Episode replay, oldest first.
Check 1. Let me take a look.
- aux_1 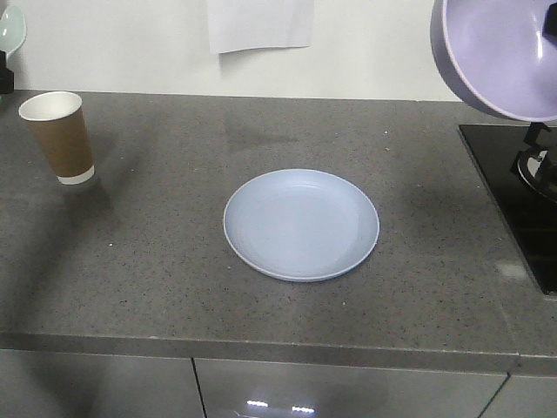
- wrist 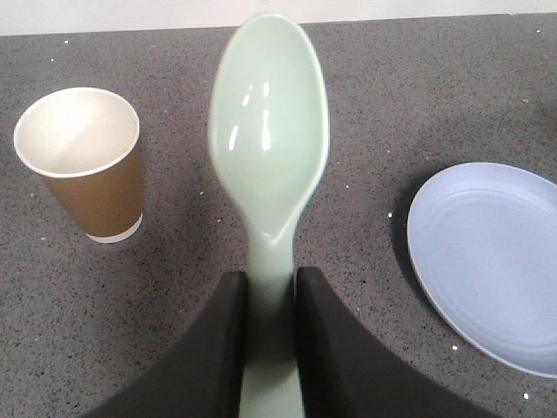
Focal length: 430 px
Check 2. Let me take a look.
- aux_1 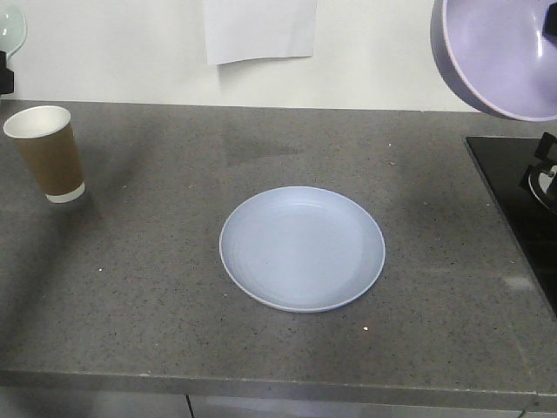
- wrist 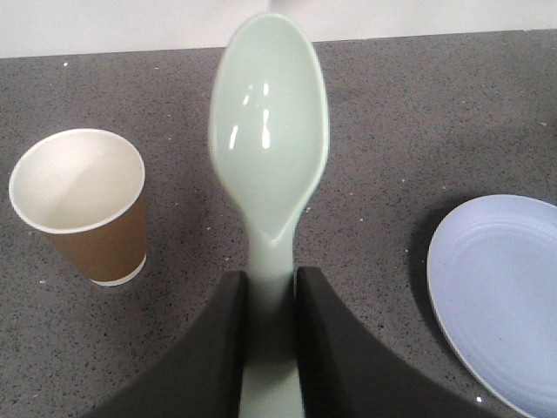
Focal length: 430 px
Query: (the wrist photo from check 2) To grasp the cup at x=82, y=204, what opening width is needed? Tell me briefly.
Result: 11.7 cm
